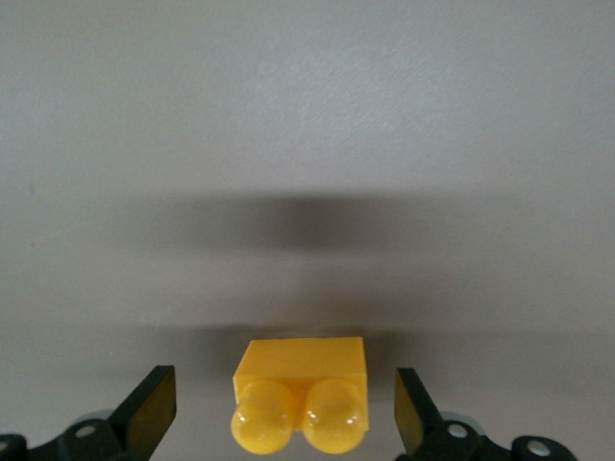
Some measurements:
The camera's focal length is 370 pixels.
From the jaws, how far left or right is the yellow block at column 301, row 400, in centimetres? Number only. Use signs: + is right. 0.6
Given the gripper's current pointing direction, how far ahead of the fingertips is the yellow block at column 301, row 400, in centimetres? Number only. 0.5
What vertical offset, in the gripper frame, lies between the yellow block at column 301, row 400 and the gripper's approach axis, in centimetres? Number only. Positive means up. -1.4
